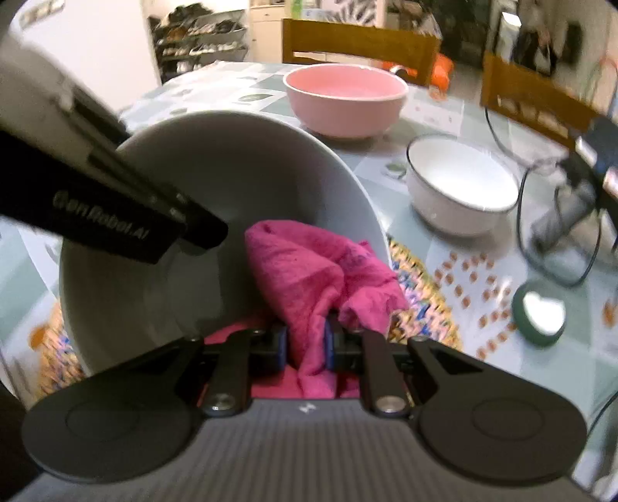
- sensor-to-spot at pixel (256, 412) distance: 5 cm
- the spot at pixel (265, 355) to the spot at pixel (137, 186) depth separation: 2 cm
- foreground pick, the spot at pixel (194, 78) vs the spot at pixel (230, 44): the spot at pixel (194, 78)
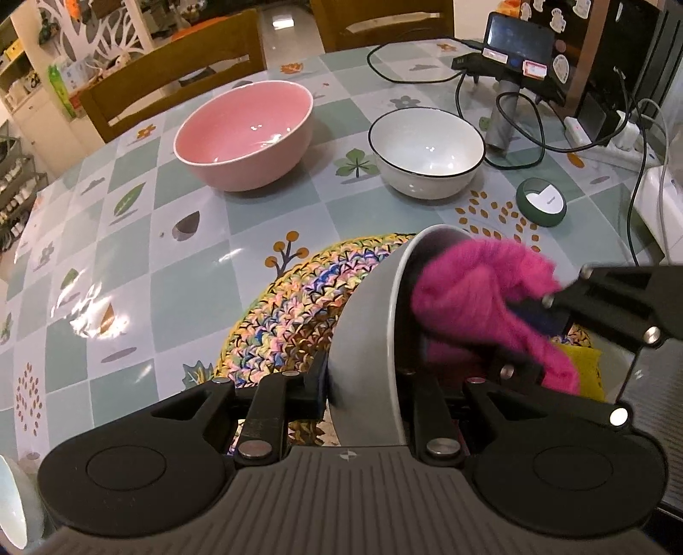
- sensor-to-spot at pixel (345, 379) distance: 10 cm
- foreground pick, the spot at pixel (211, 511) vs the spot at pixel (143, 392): the spot at pixel (211, 511)
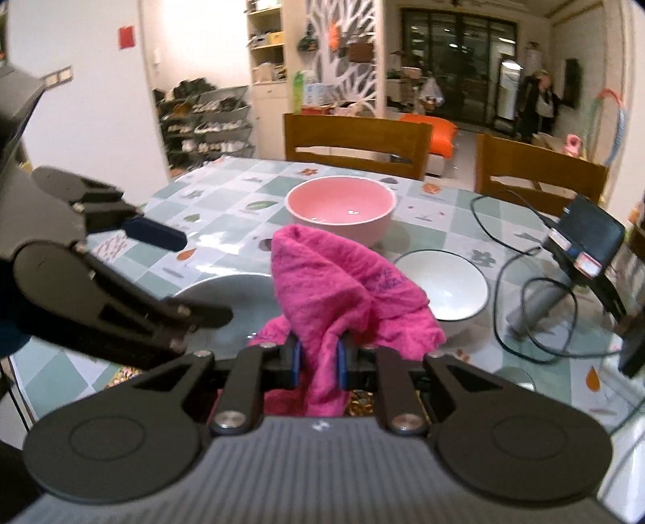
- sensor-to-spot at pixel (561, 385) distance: 22 cm
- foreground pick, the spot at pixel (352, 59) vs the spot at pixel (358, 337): the spot at pixel (358, 337)
